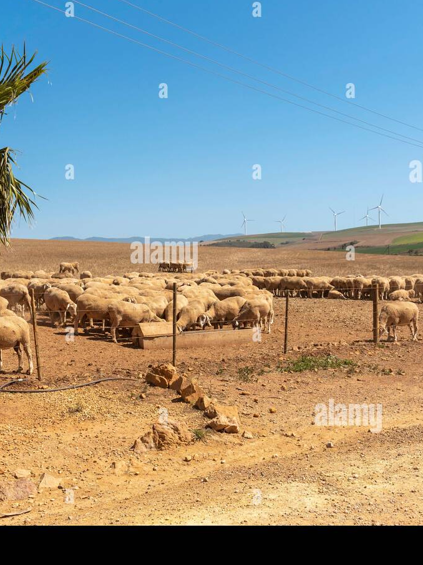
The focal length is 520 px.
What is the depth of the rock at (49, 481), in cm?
685.5
